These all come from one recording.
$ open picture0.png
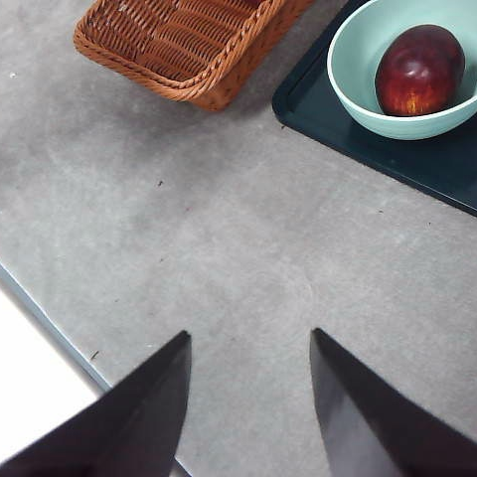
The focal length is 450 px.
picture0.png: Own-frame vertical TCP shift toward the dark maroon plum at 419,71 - up
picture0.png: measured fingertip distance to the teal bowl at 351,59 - 28.5 centimetres
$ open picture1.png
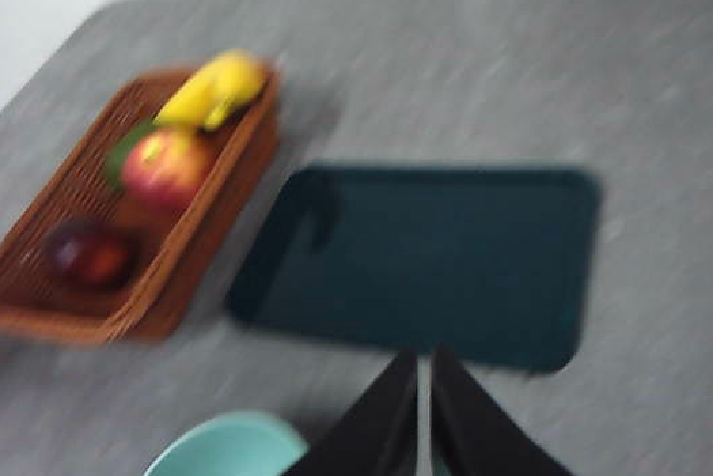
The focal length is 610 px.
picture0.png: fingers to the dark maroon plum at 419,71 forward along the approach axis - 21.3 centimetres
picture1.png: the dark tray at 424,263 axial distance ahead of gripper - 29.5 centimetres
